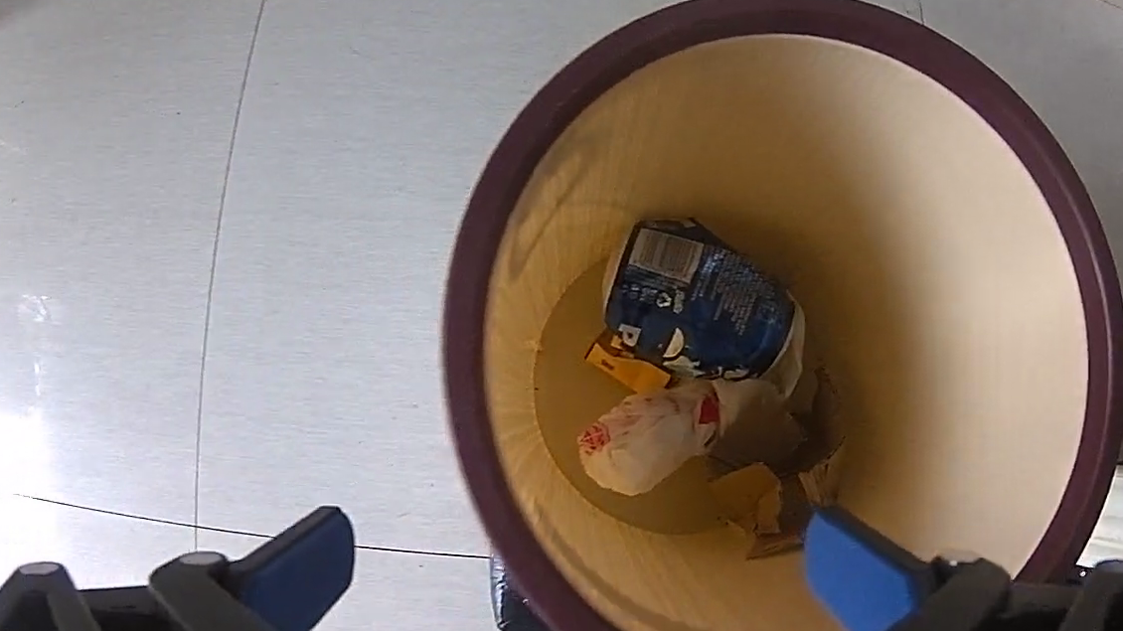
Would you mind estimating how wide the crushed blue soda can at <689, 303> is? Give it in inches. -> 4.2 inches
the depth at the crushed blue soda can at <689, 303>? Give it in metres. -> 0.404 metres
